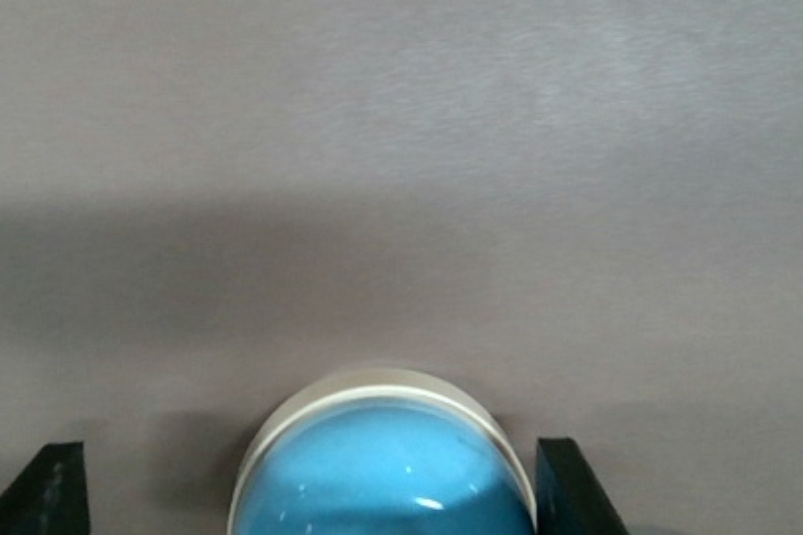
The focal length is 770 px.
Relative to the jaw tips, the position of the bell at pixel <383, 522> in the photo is lower.
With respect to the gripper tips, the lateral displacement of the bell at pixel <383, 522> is 1.4 centimeters to the right.
